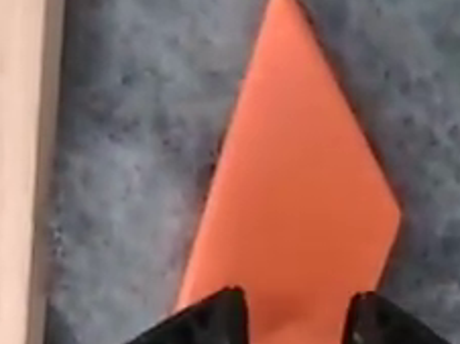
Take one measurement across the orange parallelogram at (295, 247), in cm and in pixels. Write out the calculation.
Actual size ≈ 2.6 cm
Endpoints: (202, 218), (382, 275)
Apparent size = sqrt((382 - 202)^2 + (275 - 218)^2) = 189 px
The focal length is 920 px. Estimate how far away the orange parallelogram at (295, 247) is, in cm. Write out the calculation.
Distance from the camera = focal length * actual size / apparent size = 920 * 2.6 / 189 = 12.7 cm
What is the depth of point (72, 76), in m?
0.128
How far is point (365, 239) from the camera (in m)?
0.128
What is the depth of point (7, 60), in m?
0.118
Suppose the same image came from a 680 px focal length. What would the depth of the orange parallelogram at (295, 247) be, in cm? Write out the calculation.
Distance from the camera = focal length * actual size / apparent size = 680 * 2.6 / 189 = 9.4 cm
